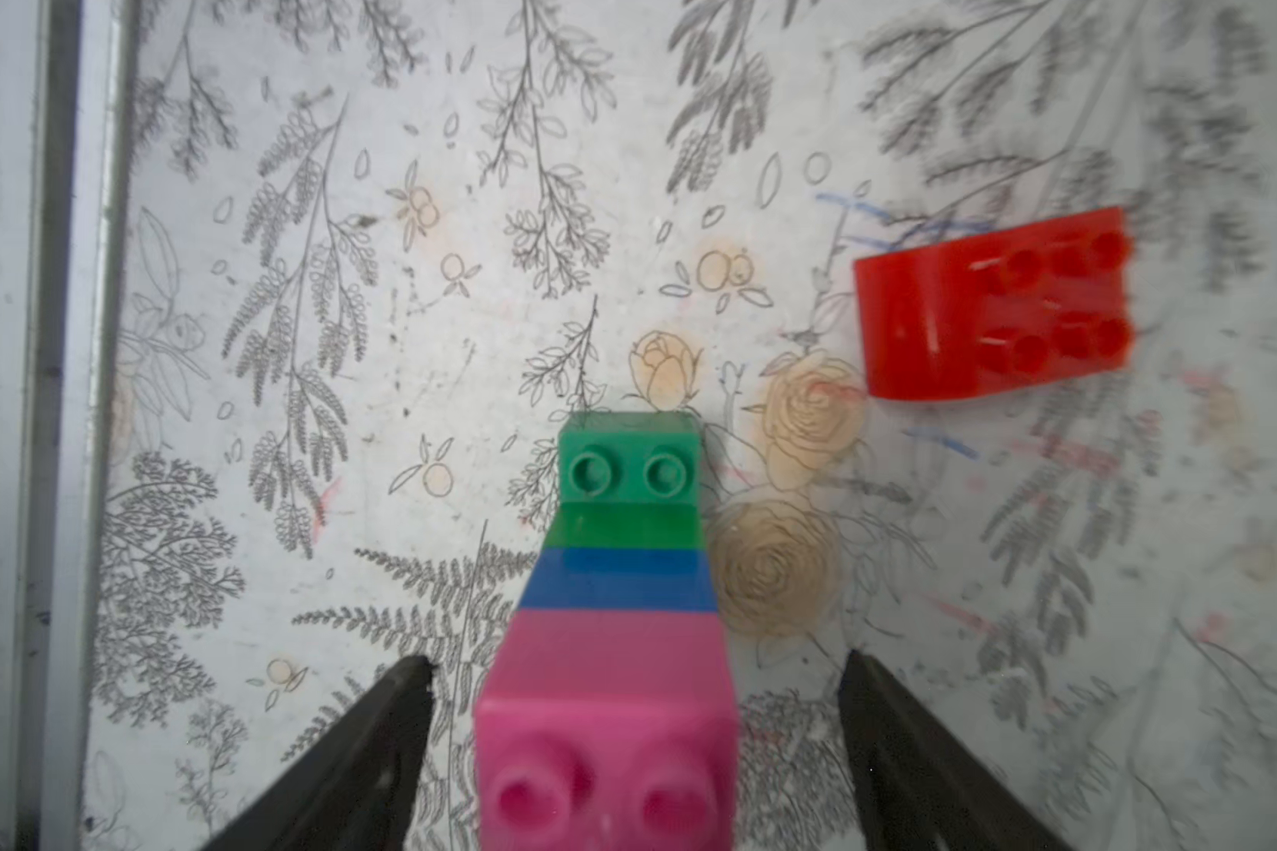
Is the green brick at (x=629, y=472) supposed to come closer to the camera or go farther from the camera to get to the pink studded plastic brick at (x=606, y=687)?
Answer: closer
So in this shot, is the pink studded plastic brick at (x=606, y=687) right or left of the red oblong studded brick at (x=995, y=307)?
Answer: left
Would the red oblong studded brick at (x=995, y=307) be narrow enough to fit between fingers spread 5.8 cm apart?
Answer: yes
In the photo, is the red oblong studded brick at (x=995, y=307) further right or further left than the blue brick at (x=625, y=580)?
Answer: right
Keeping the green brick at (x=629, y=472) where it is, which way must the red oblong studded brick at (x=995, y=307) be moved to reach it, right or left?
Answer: left
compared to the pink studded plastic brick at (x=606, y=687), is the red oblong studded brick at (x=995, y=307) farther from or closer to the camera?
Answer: farther
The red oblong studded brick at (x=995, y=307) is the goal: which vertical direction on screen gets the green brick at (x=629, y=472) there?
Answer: up
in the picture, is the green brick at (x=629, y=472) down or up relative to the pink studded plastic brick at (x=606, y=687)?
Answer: up
